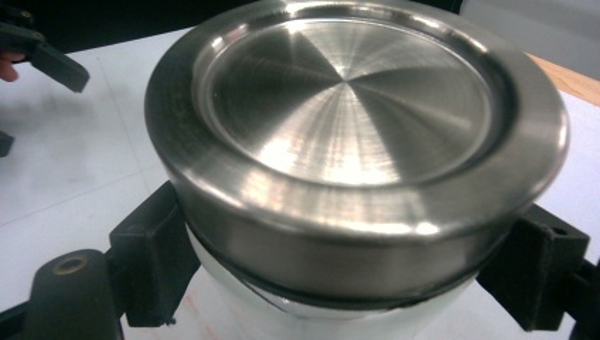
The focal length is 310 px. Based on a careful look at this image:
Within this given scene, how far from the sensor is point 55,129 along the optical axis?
0.282 metres

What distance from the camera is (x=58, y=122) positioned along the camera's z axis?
0.948ft

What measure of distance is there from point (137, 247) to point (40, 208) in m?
0.219

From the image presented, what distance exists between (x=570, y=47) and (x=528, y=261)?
5.892 ft

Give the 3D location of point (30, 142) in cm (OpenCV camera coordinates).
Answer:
(-23.8, -2.4, 27.0)

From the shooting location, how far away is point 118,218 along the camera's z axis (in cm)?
21.4

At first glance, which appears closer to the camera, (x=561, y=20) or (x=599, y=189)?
(x=599, y=189)

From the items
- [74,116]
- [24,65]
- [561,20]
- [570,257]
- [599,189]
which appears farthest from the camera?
[561,20]

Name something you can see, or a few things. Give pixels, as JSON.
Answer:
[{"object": "shiny metal lid", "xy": [354, 92]}]

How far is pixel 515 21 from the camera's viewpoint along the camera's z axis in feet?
4.746

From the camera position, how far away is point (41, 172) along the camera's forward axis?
24.5 centimetres

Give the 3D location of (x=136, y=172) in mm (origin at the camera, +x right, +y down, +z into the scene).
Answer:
(-130, 2, 244)

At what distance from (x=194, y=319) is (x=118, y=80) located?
289 mm

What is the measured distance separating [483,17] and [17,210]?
6.264 ft

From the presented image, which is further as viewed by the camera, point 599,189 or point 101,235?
point 599,189

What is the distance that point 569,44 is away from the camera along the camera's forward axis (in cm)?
134.2

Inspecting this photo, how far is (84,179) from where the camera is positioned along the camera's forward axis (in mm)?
240

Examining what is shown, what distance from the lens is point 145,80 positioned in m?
0.339
